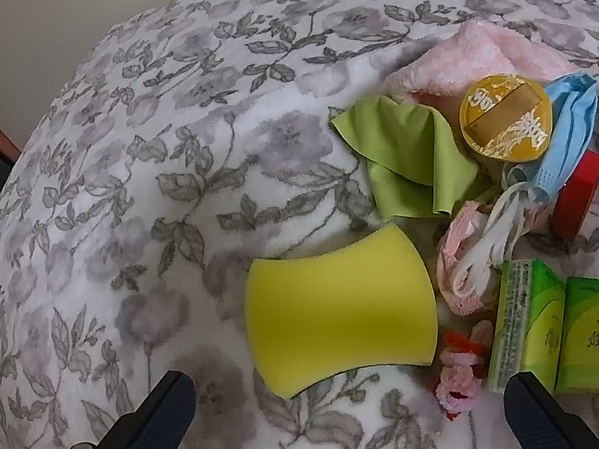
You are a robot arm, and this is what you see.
### With respect to the picture, does the fluffy pink towel at [479, 50] head down or up to reach the yellow sponge at [354, 305]?
down

### When the fluffy pink towel at [479, 50] is moved to the yellow sponge at [354, 305], does it go right or left in the photo?
left

### Which direction on screen, down or up, brings the fluffy pink towel at [479, 50] to the green cloth at [420, 173]?
down

### Does the yellow sponge at [354, 305] have a width below 10cm? (Y/N)
Y

